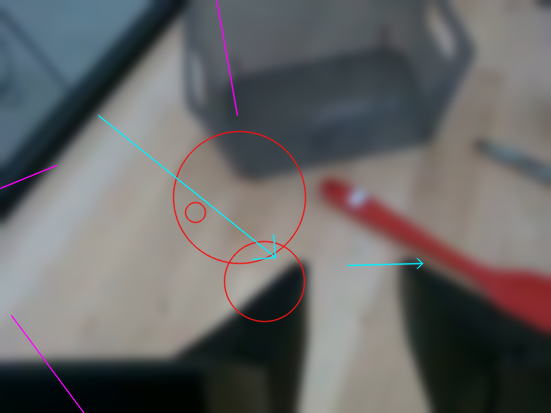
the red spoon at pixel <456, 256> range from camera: 24.9 cm.
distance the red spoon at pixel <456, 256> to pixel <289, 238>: 11.7 cm.
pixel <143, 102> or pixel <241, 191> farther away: Pixel <143, 102>.
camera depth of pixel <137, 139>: 36.4 cm.
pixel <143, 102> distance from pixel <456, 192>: 29.5 cm.
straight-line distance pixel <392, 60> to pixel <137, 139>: 24.5 cm.
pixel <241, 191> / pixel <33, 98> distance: 178.3 cm.
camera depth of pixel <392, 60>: 35.8 cm.
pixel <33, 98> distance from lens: 173.7 cm.
